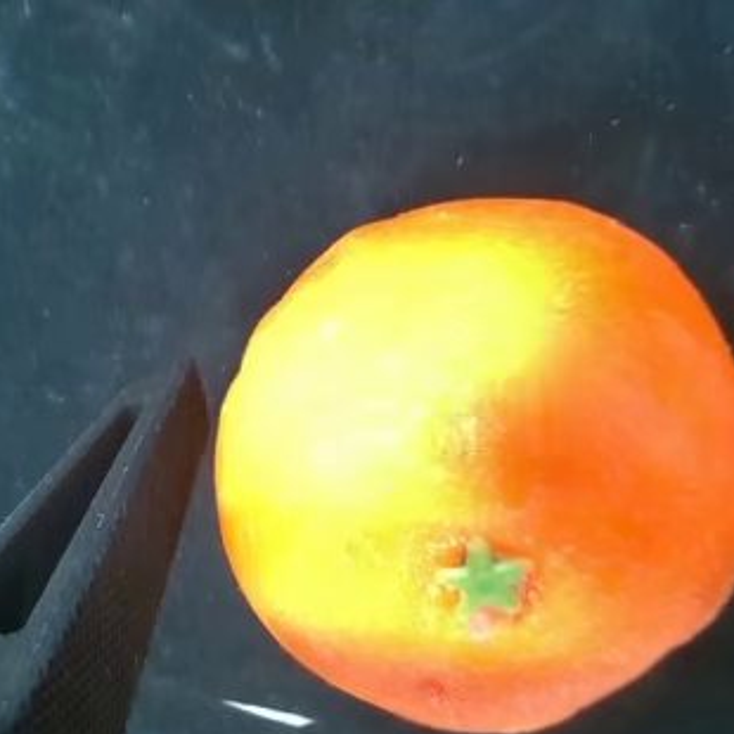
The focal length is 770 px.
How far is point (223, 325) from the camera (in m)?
0.13
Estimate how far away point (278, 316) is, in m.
0.09
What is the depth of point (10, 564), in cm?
8.9
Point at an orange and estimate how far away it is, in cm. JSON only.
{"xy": [491, 458], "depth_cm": 8.0}
